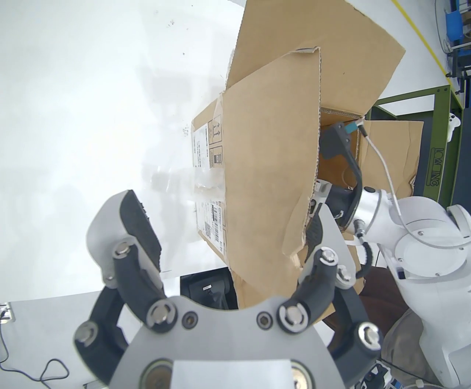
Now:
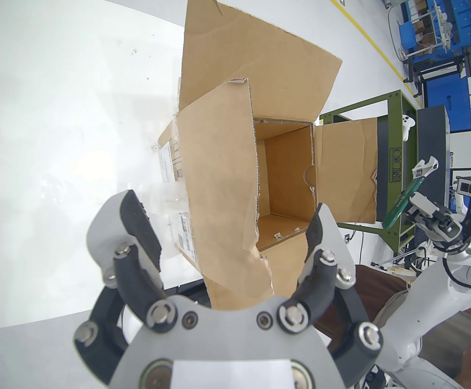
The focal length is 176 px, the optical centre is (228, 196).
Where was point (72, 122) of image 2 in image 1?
[106, 99]
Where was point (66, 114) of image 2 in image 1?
[100, 89]
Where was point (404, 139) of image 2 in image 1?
[447, 140]
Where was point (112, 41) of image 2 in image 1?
[149, 13]
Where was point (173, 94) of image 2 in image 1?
[209, 73]
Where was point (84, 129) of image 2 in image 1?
[118, 107]
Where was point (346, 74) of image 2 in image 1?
hidden
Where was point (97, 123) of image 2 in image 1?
[131, 102]
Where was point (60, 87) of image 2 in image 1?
[95, 61]
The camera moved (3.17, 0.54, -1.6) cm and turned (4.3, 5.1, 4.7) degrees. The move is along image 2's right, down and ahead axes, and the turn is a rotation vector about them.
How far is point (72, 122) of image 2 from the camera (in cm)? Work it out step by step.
Same point in image 1: (106, 99)
Lens distortion: too large to triangulate
Estimated depth ≈ 29.0 cm
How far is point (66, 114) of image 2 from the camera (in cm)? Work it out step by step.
Same point in image 1: (100, 89)
Lens distortion: too large to triangulate
Estimated depth ≈ 28.4 cm
